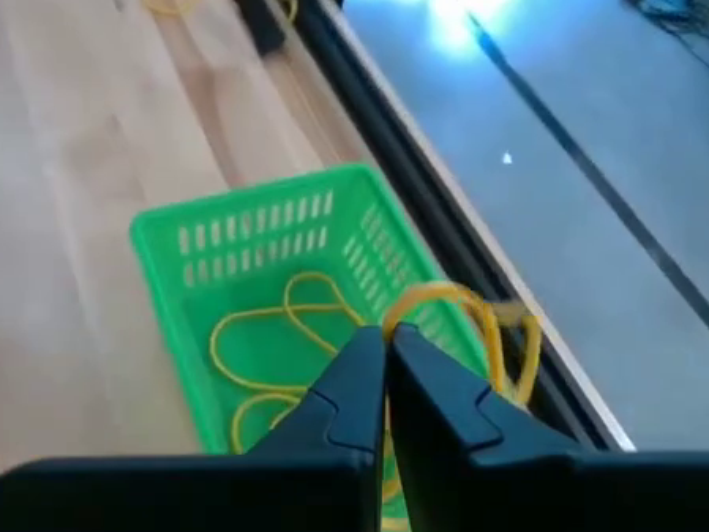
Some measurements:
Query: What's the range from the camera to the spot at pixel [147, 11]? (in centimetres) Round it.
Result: 34
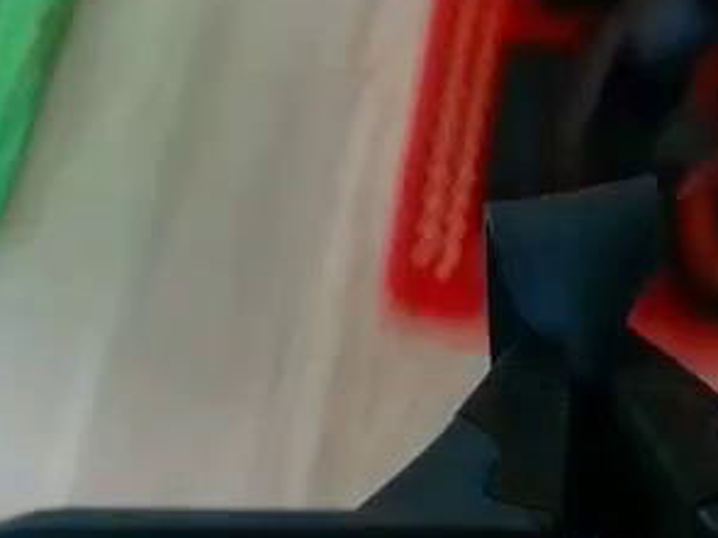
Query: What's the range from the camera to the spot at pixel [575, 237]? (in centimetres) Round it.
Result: 9
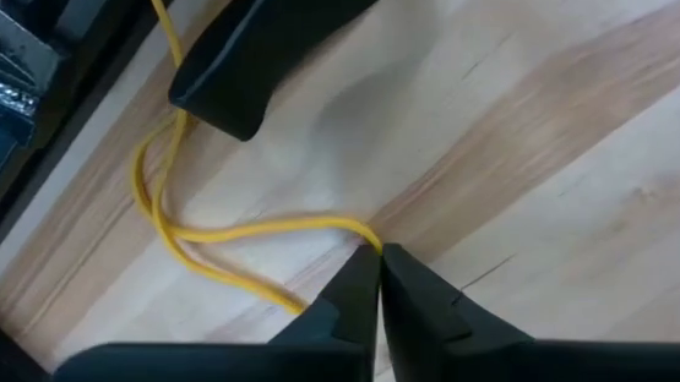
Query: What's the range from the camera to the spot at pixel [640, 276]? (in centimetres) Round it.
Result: 9
